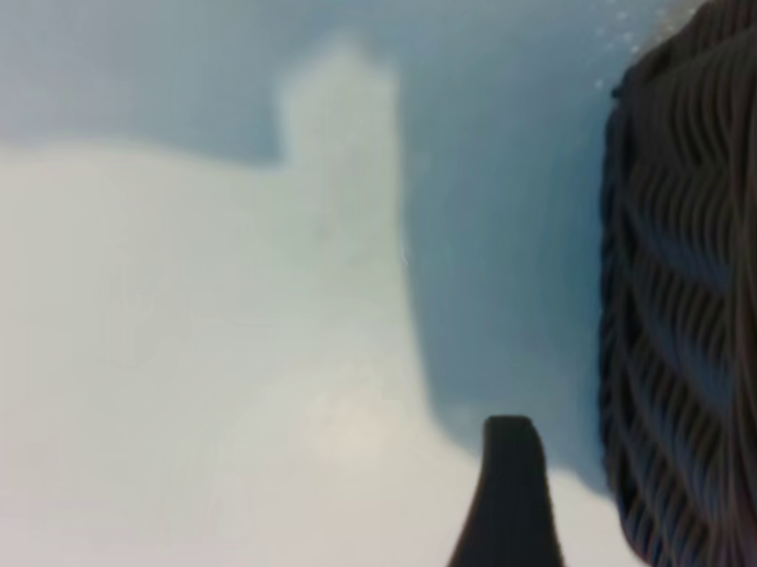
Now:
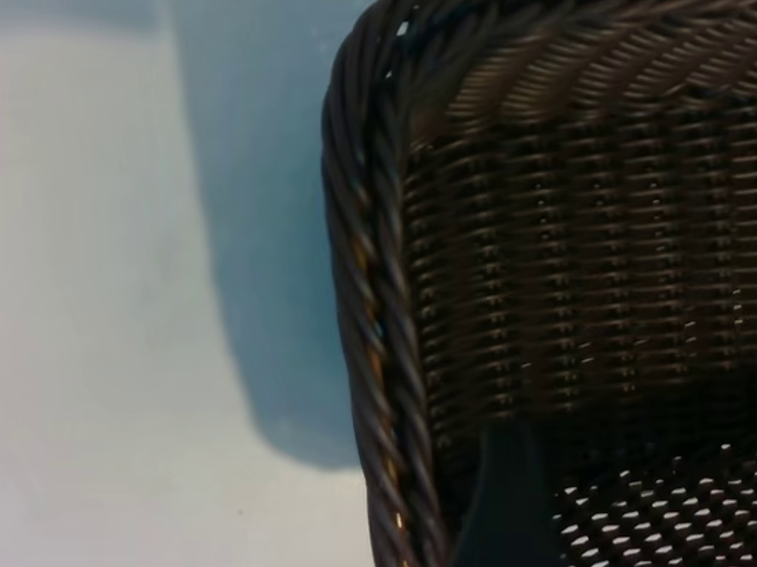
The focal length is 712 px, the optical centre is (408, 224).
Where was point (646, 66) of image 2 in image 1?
out of view
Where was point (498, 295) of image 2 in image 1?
out of view
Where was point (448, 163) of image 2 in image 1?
out of view
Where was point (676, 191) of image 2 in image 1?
out of view
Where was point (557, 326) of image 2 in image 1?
out of view
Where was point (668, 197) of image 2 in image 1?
out of view
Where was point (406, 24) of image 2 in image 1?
moved
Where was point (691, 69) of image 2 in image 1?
out of view
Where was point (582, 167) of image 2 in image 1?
out of view
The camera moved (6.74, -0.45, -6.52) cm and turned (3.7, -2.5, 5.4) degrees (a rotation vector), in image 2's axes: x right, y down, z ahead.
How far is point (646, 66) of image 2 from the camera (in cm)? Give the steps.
Match in image 1: out of view, so can't triangulate
Depth ≈ 16.8 cm
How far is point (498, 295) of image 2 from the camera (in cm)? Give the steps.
Match in image 1: out of view, so can't triangulate
Depth ≈ 18.5 cm
